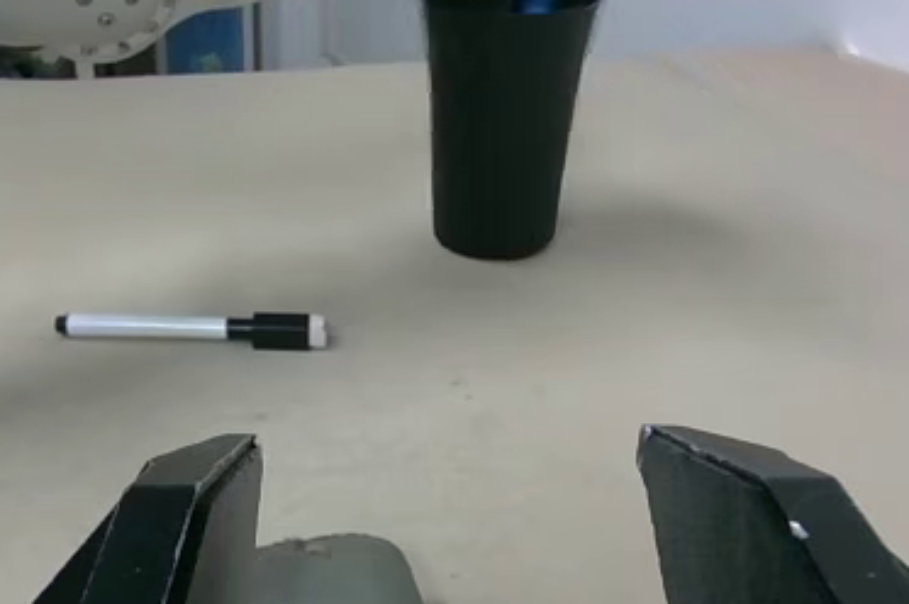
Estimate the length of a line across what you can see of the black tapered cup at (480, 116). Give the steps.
Physical size ~ 6.3 cm
Endpoints: (429, 120), (573, 111)
Size in pixels = sqrt((573 - 429)**2 + (120 - 111)**2) = 144 px
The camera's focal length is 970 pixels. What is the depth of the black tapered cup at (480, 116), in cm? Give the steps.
Distance = focal length * physical size / size in pixels = 970 * 6.3 / 144 = 42.4 cm
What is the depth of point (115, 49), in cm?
33.1
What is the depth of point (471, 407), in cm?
35.0
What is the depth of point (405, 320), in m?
0.404
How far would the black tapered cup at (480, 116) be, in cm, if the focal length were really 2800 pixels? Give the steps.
Distance = focal length * physical size / size in pixels = 2800 * 6.3 / 144 = 122.5 cm
